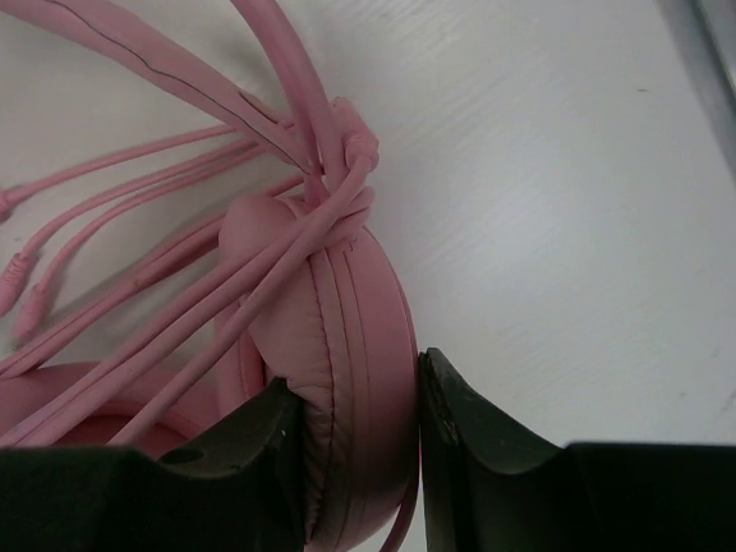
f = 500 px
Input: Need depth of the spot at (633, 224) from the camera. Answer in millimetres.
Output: 206
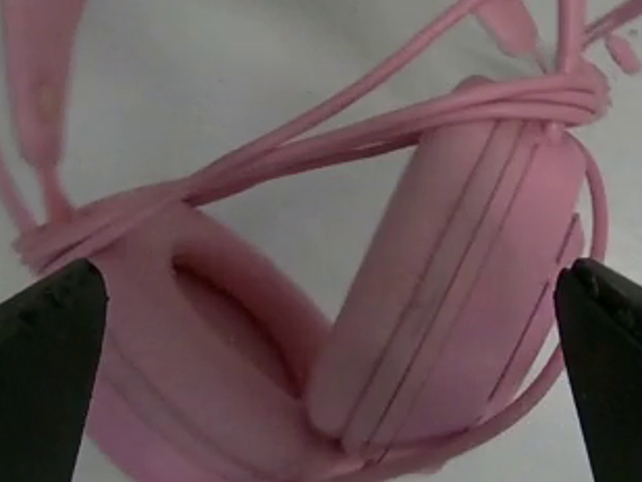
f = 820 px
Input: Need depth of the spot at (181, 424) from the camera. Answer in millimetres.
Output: 222
